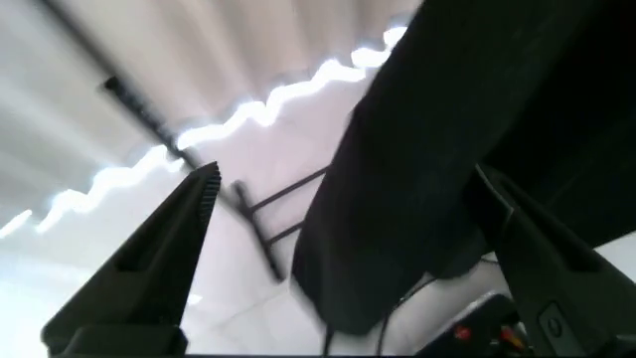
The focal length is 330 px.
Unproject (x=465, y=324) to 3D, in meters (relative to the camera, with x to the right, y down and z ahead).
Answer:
(0.344, 0.333, 0.738)

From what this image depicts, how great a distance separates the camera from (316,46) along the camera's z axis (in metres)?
1.306

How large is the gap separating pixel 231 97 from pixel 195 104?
145 mm

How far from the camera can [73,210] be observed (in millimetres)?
1246

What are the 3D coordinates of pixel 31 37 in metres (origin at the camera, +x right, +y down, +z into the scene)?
(-0.735, -0.368, 0.827)

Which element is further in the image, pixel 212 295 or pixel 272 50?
pixel 272 50

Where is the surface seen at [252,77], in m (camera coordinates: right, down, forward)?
(-0.249, -0.406, 1.277)

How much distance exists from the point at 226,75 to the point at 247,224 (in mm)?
571

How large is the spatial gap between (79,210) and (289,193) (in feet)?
2.713

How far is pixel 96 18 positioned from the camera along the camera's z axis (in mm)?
887

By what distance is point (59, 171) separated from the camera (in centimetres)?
117.0

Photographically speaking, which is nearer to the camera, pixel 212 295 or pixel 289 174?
pixel 212 295

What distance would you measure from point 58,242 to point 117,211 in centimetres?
23.7

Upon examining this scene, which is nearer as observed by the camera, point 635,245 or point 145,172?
point 635,245

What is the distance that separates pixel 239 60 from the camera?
119.4 cm

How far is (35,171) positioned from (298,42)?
1056 millimetres

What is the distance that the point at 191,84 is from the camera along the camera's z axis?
1190mm

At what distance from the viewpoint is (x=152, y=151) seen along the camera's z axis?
1.296 metres

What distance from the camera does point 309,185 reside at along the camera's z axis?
1.213 meters

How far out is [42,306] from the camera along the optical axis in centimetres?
109.9

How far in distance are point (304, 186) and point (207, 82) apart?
1.764ft
